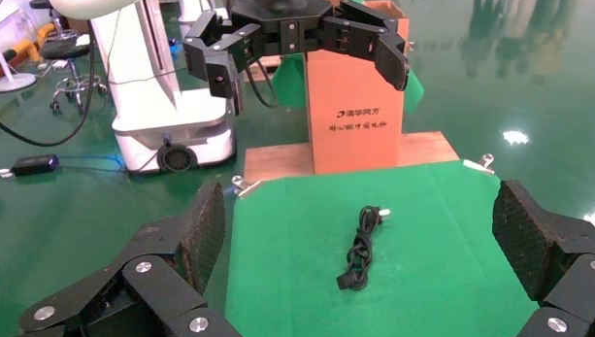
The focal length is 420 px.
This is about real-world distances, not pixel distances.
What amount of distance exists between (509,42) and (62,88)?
332.3cm

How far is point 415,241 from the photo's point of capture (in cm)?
76.7

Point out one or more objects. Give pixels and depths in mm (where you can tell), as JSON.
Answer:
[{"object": "tall upright carton", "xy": [354, 101], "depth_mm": 1688}, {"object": "power cord", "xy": [358, 248]}]

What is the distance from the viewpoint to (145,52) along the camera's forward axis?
1.961m

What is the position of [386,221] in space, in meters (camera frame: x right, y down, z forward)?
(0.176, 0.105, 0.818)

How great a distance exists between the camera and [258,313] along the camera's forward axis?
2.194ft

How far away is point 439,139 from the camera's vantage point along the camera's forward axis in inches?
84.20

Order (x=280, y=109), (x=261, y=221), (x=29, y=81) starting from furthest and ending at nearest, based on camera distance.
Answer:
(x=29, y=81)
(x=280, y=109)
(x=261, y=221)

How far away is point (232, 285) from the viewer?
2.370ft

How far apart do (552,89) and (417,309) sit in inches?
95.13

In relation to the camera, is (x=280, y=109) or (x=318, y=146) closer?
(x=318, y=146)

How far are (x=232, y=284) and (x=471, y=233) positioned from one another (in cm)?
44.4

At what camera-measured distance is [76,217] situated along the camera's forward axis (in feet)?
6.758

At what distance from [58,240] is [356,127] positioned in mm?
1389

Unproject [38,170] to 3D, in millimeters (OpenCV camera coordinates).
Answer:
(-1364, 12, 2358)

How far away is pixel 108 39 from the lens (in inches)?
75.49

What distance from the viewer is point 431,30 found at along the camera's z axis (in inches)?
139.92

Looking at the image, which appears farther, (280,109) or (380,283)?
(280,109)
